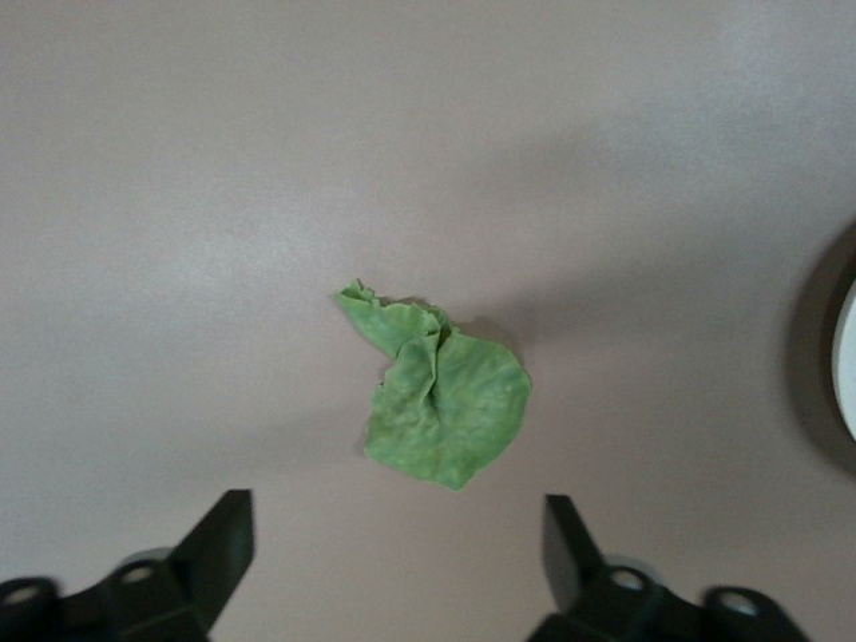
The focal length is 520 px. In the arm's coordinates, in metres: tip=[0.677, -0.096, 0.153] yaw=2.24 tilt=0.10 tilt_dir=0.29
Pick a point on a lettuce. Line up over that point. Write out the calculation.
Lettuce: pixel (439, 403)
Spot straight below the gripper: (424, 385)
Error right in the image ≈ 0.009 m
Error up in the image ≈ -0.012 m
Image right, in the arm's axes = (cos(yaw), sin(yaw)) = (cos(2.24), sin(2.24)) = (-0.620, 0.784)
Image up, in the arm's axes = (-sin(yaw), cos(yaw)) = (-0.784, -0.620)
Move = error right * image right + error up * image up = 0.009 * (-0.620, 0.784) + (-0.012) * (-0.784, -0.620) = (0.004, 0.014) m
Goal = tip + move = (0.677, -0.096) + (0.004, 0.014) = (0.681, -0.082) m
Length of the move = sqrt(0.004^2 + 0.014^2) = 0.015 m
Lined up before moving (within 0.02 m)? 0.015 < 0.02, so yes
